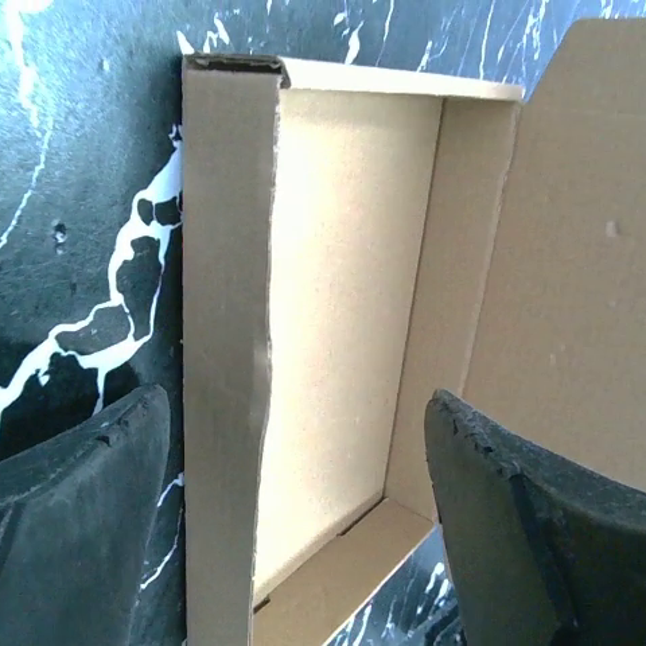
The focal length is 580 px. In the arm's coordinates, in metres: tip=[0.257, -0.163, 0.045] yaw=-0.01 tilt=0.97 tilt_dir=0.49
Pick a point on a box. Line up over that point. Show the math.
Box: at (592, 259)
Going straight down, the gripper lands at: (205, 358)
Offset right in the picture ≈ 0.115 m
Offset up in the picture ≈ 0.014 m
Picture right, in the arm's axes = (cos(yaw), sin(yaw)) = (cos(-0.01), sin(-0.01)) = (1.000, -0.010)
Picture up, in the arm's axes = (-sin(yaw), cos(yaw)) = (0.010, 1.000)
Move = offset right * picture right + offset up * picture up = 0.115 * (1.000, -0.010) + 0.014 * (0.010, 1.000) = (0.115, 0.013) m
Target = tip + move = (0.257, -0.163) + (0.115, 0.013) = (0.372, -0.150) m
Distance to move = sqrt(0.115^2 + 0.013^2) = 0.116 m
Lined up before the move (within 0.02 m)? 0.116 >= 0.02, so no
